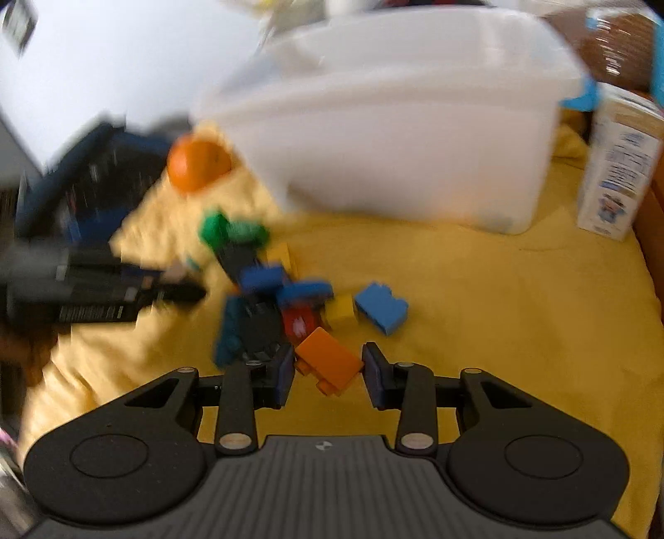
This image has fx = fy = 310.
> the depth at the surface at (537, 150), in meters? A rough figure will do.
0.14
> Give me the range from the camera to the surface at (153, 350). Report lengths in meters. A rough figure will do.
0.24
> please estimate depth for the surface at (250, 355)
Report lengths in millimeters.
197
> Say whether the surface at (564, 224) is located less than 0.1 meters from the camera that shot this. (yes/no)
no
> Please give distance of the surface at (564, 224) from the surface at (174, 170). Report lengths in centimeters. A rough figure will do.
42
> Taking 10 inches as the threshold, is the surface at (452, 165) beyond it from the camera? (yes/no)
no
